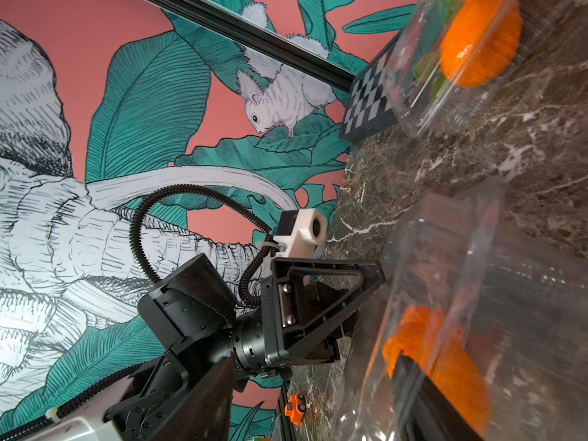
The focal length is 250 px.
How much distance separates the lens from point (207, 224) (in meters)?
0.579

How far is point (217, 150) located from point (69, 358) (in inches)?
20.05

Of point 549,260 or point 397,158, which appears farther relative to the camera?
point 397,158

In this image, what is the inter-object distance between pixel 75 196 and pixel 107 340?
0.944 feet

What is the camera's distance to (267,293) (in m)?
0.179

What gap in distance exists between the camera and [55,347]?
1.762 ft

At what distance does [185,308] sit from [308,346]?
0.385ft

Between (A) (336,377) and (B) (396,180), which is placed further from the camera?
(A) (336,377)

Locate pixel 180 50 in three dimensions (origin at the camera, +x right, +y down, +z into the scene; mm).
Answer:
(-242, -341, 562)

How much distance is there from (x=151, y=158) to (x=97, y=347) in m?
0.390

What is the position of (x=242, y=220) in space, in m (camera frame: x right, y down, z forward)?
(-0.118, 0.002, 0.592)

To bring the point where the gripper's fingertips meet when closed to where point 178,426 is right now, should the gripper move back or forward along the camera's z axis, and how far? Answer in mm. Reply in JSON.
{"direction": "back", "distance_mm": 31}

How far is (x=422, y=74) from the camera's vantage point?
0.228m

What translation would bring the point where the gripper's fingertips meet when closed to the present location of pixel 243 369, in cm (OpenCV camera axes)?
(-5.2, 7.0, 12.5)

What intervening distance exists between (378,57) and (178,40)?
42.7 cm

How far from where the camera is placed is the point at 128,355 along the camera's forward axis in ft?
1.831

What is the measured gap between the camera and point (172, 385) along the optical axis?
0.220 m

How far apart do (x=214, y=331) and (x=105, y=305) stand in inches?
18.45

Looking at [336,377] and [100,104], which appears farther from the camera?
[100,104]

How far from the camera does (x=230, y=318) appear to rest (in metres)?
0.231

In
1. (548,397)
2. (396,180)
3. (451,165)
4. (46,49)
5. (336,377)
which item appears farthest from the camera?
(46,49)

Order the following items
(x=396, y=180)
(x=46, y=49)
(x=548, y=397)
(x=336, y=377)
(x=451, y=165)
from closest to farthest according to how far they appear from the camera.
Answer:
(x=548, y=397) → (x=451, y=165) → (x=396, y=180) → (x=336, y=377) → (x=46, y=49)

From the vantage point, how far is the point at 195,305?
0.219 metres

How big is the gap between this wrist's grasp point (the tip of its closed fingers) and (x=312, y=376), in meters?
0.435

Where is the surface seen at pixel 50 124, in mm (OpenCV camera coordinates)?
(-472, -175, 524)

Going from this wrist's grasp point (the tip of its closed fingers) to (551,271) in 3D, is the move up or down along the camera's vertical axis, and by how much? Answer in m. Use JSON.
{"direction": "up", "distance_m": 0.022}

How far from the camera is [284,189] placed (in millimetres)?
607
